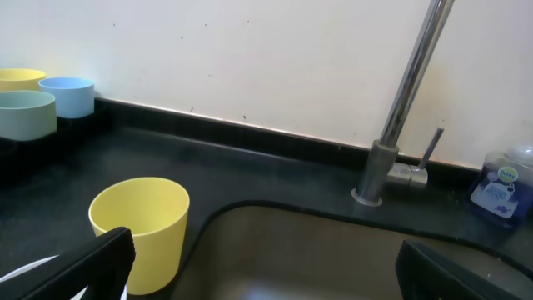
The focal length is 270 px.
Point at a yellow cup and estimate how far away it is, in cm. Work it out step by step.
Pixel: (141, 204)
Edge pixels: (123, 181), (175, 274)
Size in pixels = sqrt((175 - 123)^2 + (274 - 181)^2) = 107 px
True size: about 9.7 cm
Depth = focal length * true size / size in pixels = 270 * 9.7 / 107 = 24.5 cm
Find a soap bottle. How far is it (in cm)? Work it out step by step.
Pixel: (498, 199)
Edge pixels: (489, 220), (523, 146)
Size in pixels = sqrt((523 - 489)^2 + (220 - 146)^2) = 81 px
True size: about 12.4 cm
Depth = focal length * true size / size in pixels = 270 * 12.4 / 81 = 41.3 cm
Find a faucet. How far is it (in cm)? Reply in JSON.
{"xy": [384, 171], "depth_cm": 39.3}
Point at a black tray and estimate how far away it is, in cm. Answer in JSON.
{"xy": [25, 155], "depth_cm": 34.8}
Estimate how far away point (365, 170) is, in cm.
40.9
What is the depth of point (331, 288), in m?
0.325
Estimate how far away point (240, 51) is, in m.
0.455
